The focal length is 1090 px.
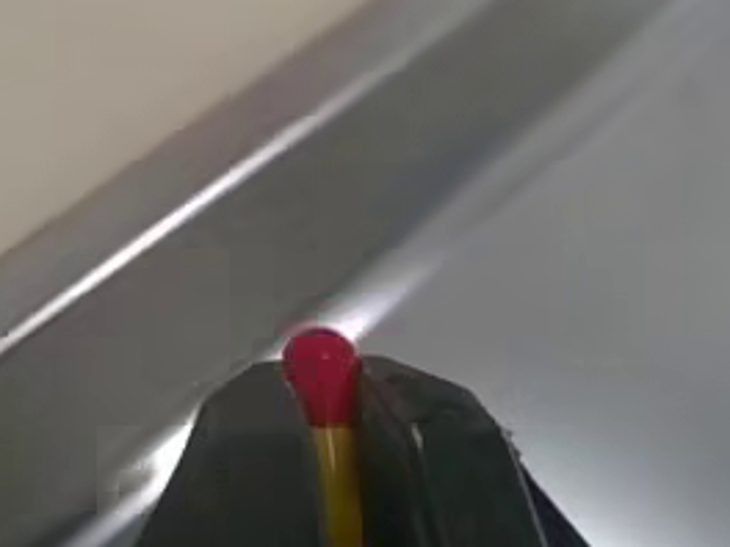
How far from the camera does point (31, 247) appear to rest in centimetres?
13.7

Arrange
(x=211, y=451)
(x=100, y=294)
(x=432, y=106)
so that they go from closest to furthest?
(x=211, y=451)
(x=100, y=294)
(x=432, y=106)

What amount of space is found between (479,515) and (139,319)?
0.277 feet

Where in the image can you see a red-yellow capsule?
(316, 396)

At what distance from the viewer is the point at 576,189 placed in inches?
7.00

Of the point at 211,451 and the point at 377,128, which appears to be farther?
the point at 377,128

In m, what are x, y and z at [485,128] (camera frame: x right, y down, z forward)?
(0.019, -0.023, 0.180)

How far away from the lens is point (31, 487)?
0.457 ft

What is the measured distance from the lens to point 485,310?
164 millimetres

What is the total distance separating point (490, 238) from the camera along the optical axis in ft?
0.56

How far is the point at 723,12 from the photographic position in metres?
0.20

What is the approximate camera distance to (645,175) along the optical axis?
0.18 m

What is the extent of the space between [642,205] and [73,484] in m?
0.10

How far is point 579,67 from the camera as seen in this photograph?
7.48 inches

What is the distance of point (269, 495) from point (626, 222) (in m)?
0.12

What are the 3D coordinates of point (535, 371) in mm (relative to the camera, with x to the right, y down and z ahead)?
(24, 14, 160)

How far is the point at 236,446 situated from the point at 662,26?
0.479ft
